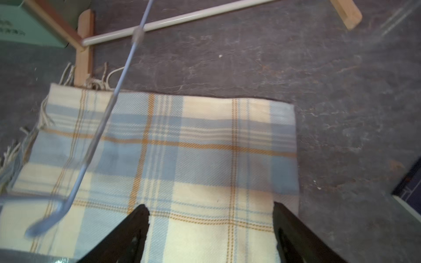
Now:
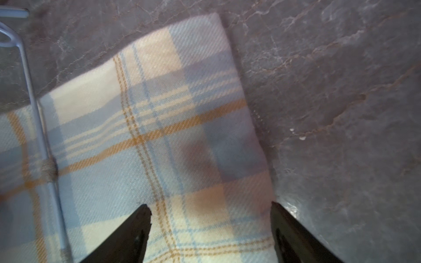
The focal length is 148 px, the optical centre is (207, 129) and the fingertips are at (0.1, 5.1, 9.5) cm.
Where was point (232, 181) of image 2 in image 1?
[278, 193]
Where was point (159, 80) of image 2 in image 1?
[257, 123]
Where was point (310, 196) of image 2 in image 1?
[316, 222]
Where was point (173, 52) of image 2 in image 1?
[268, 113]
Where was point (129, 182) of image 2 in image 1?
[221, 168]
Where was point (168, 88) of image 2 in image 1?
[260, 129]
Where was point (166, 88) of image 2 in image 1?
[259, 129]
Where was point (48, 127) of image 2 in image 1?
[172, 114]
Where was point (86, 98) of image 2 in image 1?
[206, 110]
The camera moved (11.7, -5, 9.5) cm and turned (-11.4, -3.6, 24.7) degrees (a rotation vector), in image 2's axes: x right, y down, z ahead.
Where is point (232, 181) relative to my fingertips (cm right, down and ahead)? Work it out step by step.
Same point in image 1: (278, 193)
Lens distortion: small
Corrected for the turn = (278, 193) rotated by (11.4, 3.6, -24.7) degrees = (300, 127)
Parallax in x = 300 - 232 = 68 px
Pixels from centre = 300 - 207 = 93 px
Depth = (focal length * move right - pixels from centre * move ahead) / parallax = (148 * 11.7 - 93 * 9.5) / 68 = (1731.6 - 883.5) / 68 = 848.1 / 68 = 12.5 cm
Right of the camera: about 2.1 cm
Down from the camera: about 4.1 cm
From the fingertips = (right, down, depth) - fingertips = (2.1, 4.1, 12.5) - (0.1, 5.1, 9.5) = (2.0, -1.0, 3.0) cm
Between the fingers? no
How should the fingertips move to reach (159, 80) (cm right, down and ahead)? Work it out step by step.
Same point in image 1: (257, 123)
Lens distortion: small
Corrected for the turn = (257, 123) rotated by (11.4, 3.6, -24.7) degrees = (256, 69)
Parallax in x = 256 - 159 = 97 px
Pixels from centre = 256 - 207 = 49 px
Depth = (focal length * move right - pixels from centre * move ahead) / parallax = (148 * 11.7 - 49 * 9.5) / 97 = (1731.6 - 465.5) / 97 = 1266.1 / 97 = 13.1 cm
Right of the camera: about -4.3 cm
Down from the camera: about -4.0 cm
From the fingertips = (right, down, depth) - fingertips = (-4.3, -4.0, 13.1) - (0.1, 5.1, 9.5) = (-4.4, -9.1, 3.6) cm
Between the fingers? no
